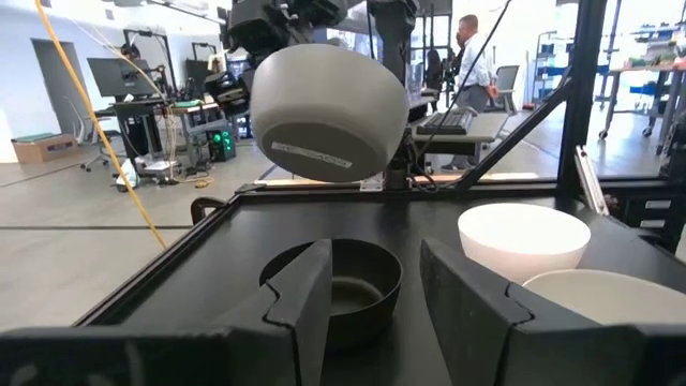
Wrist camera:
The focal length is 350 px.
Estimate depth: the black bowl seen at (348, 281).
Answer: 0.5 m
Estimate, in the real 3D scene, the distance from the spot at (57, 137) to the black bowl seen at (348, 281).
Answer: 6.8 m
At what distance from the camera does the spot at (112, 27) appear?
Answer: 4.9 m
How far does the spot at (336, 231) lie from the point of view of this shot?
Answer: 0.6 m
